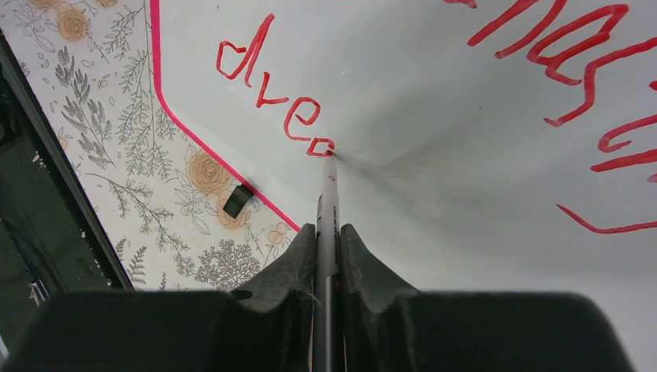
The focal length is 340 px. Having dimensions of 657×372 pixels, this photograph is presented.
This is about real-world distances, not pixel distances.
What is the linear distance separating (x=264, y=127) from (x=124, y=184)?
0.172 m

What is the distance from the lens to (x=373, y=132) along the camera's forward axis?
16.4cm

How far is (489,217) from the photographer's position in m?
0.157

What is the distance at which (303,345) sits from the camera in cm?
8.1

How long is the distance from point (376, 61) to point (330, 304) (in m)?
0.097

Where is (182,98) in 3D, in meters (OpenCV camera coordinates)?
(-0.103, -0.061, 0.239)

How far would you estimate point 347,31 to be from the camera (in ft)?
0.454

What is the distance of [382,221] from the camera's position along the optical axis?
0.666ft

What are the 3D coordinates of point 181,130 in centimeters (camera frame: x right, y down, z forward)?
(-12.6, -4.8, 29.3)

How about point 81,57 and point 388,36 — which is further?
point 81,57

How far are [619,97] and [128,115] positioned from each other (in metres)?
0.329

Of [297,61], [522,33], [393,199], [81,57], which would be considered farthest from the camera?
[81,57]

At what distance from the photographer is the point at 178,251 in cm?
30.1

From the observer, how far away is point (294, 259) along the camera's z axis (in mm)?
102

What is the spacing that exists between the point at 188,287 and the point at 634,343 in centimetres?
30.5

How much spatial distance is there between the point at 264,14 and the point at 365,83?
57 mm

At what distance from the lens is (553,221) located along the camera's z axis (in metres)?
0.139

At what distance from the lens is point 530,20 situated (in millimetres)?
102

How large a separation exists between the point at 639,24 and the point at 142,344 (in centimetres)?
12.9

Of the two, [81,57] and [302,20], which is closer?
[302,20]

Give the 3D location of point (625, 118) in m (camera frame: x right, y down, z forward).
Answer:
(0.092, -0.021, 0.104)

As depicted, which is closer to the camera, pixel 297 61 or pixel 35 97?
pixel 297 61

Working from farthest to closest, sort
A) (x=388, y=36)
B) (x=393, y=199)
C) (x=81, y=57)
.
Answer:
1. (x=81, y=57)
2. (x=393, y=199)
3. (x=388, y=36)
